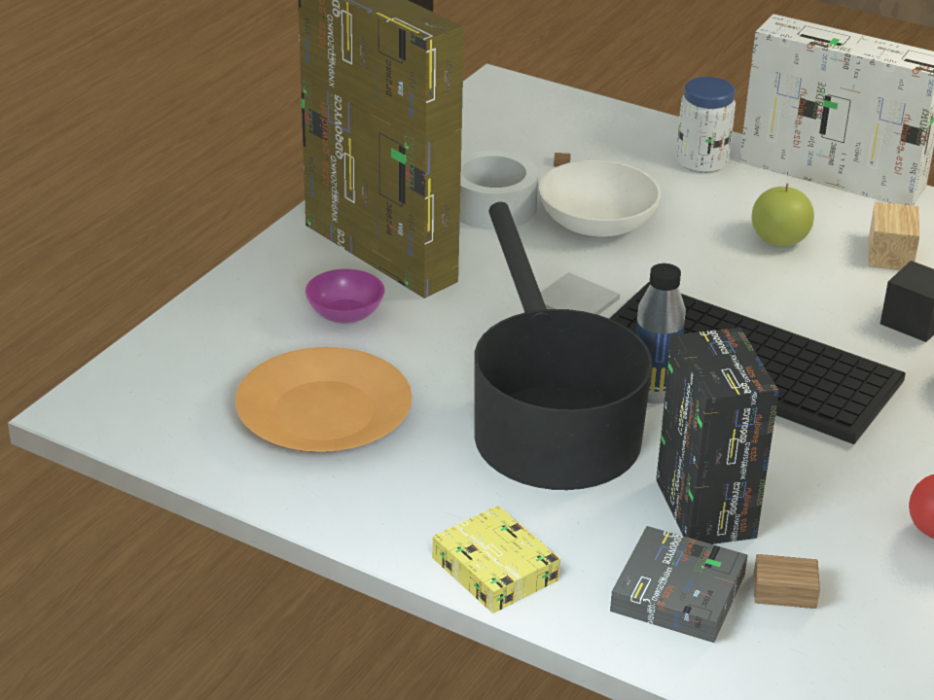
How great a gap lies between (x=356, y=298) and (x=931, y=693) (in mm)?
765

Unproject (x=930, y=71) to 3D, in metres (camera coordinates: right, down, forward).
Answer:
(0.530, -0.319, 2.057)

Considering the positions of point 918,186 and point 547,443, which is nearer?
point 547,443

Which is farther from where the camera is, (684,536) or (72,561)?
(72,561)

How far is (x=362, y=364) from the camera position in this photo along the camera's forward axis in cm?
184.0

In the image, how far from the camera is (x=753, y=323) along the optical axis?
191.4 cm

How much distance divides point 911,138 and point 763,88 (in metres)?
0.187

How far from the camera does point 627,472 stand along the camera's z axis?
1727mm

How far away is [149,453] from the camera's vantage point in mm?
1736

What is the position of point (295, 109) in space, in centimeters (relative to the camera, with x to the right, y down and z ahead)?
(-40.4, -56.7, 423.8)

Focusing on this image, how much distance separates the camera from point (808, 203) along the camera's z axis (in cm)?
204.7

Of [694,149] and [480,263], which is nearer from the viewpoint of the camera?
[480,263]

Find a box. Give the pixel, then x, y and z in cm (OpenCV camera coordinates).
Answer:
(679, 583), at (18.4, 20.3, 156.2)

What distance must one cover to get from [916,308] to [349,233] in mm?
627

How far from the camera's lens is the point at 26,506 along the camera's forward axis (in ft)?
9.956

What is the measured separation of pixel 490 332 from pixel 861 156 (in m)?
0.636

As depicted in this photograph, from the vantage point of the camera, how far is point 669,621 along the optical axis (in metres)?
1.546

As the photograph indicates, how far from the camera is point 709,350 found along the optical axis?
1602 millimetres
